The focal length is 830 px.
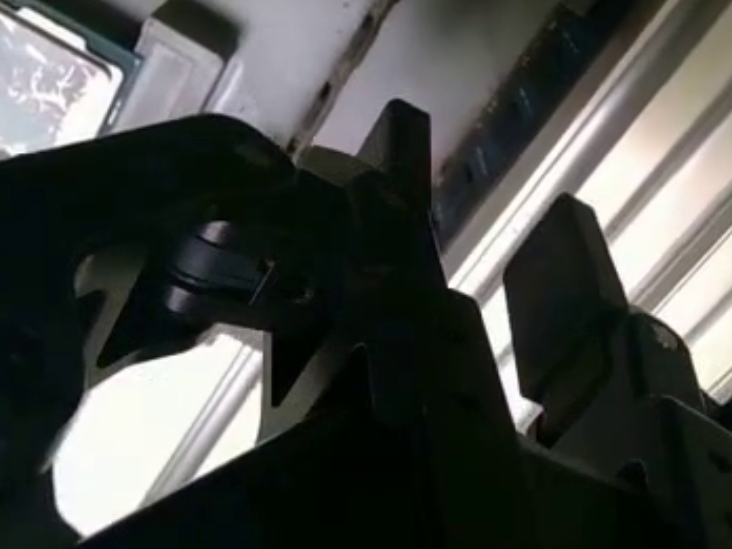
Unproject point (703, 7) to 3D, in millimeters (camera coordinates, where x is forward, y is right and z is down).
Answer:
(173, 74, -59)

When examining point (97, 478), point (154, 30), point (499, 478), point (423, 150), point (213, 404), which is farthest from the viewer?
point (97, 478)

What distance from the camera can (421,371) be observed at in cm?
8.3

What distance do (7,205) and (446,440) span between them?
0.049m

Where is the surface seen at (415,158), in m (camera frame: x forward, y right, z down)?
(0.128, 0.008, -0.018)

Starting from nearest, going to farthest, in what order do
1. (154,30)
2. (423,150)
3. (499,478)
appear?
(499,478) → (423,150) → (154,30)

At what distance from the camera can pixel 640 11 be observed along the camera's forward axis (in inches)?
5.72

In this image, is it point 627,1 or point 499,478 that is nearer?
point 499,478

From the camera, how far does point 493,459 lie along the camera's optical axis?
0.076m

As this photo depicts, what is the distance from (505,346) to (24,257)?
15.9cm

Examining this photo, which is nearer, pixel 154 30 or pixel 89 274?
pixel 89 274

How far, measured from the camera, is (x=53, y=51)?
0.569 feet

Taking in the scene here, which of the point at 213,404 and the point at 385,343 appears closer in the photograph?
the point at 385,343

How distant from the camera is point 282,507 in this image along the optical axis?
0.073 meters

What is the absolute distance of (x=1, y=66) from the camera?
17.6cm

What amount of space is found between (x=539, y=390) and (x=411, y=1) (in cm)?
8.8

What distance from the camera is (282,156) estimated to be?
11.2cm

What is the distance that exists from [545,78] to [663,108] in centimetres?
4.3

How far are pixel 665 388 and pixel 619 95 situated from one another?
0.102 meters

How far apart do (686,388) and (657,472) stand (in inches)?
0.85

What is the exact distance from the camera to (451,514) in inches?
2.67

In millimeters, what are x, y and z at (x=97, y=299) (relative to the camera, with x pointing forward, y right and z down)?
(88, -27, 2)

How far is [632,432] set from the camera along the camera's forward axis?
0.097 metres
